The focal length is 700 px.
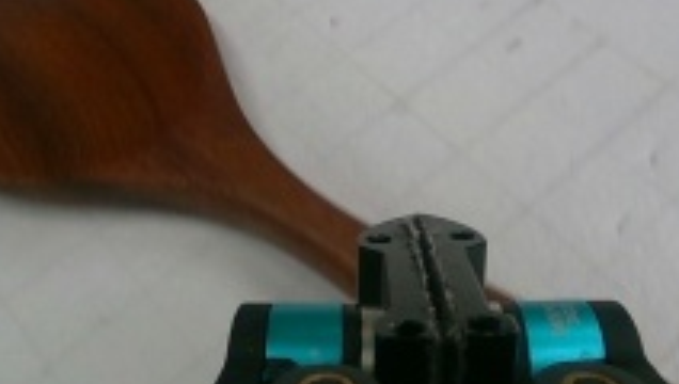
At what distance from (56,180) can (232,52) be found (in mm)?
52

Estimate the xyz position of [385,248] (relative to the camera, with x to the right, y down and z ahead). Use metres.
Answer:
(0.006, 0.007, 0.087)

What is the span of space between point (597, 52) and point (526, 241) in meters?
0.05

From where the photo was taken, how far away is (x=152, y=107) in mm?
159

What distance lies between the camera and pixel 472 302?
0.243ft

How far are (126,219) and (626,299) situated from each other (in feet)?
0.34

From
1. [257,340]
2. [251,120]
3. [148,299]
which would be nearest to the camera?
[257,340]

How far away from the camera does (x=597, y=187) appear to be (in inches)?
5.82

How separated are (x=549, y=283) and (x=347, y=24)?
82 mm

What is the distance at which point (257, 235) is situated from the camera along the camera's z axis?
0.14 meters

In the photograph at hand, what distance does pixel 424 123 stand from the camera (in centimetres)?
16.0

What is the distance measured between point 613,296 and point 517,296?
1.9cm

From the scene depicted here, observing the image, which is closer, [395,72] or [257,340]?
[257,340]

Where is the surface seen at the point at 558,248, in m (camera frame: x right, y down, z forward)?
(0.045, 0.012, 0.141)

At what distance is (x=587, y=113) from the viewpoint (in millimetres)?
158

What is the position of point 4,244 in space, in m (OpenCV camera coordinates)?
(-0.073, 0.012, 0.151)

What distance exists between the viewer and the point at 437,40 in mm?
173

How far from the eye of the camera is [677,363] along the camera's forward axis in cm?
12.7

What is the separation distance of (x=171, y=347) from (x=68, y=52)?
0.250 feet

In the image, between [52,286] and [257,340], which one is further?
[52,286]

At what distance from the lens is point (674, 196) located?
0.477ft

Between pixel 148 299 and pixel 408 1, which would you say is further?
pixel 408 1

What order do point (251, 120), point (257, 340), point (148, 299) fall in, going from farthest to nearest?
point (251, 120) → point (148, 299) → point (257, 340)
